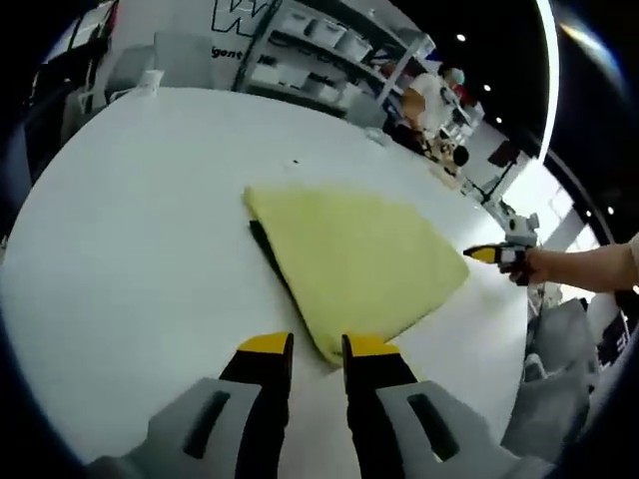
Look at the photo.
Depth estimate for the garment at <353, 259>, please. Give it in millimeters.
235 mm
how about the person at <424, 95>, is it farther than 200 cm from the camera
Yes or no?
no
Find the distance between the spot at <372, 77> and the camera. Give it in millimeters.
2004 mm
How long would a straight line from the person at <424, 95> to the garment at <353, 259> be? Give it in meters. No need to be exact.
1.46 m
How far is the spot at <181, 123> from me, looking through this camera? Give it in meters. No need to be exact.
0.31 m
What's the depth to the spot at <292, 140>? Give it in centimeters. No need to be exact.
44 cm
